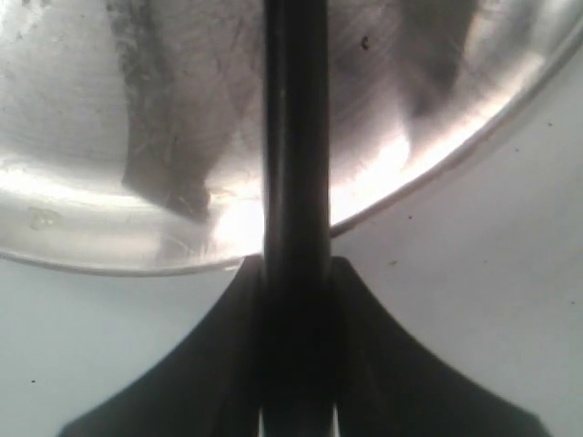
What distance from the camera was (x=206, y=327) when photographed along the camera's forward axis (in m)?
0.085

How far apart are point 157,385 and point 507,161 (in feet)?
0.375

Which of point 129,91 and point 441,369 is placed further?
point 129,91

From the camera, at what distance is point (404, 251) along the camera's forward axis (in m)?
0.144

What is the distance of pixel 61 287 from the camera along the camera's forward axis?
15.8 cm

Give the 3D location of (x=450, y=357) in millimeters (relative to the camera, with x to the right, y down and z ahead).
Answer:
(54, 55, 154)

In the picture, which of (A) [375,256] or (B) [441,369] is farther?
(A) [375,256]

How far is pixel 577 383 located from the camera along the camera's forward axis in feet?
0.499

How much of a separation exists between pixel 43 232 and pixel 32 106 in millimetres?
41

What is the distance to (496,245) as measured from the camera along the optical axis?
0.463 feet

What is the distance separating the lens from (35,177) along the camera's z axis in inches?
5.74

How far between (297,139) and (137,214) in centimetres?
7.0

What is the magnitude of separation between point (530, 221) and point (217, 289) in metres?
0.102

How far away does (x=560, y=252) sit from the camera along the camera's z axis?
0.459ft

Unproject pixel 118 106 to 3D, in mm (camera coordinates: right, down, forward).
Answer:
(-52, -28, 138)

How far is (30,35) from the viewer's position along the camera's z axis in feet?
0.431

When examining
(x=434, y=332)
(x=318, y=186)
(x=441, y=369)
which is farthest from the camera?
(x=434, y=332)
